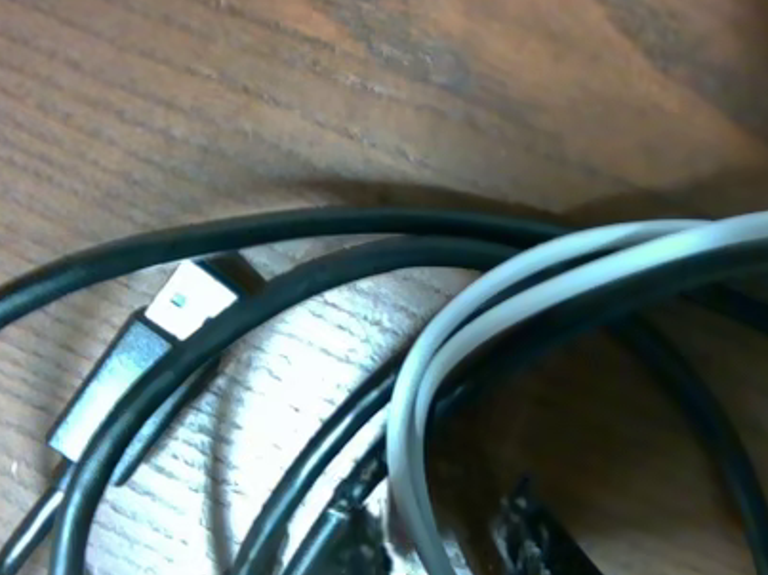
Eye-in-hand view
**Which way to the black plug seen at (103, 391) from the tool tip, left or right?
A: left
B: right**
A

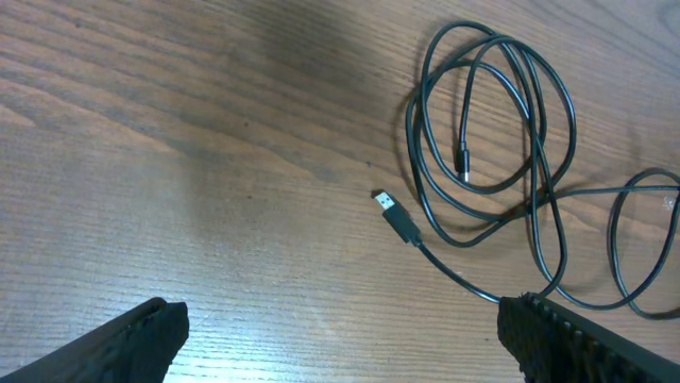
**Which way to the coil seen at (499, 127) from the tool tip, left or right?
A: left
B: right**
B

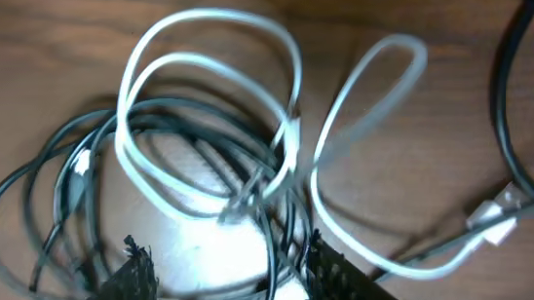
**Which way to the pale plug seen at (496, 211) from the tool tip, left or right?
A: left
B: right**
B

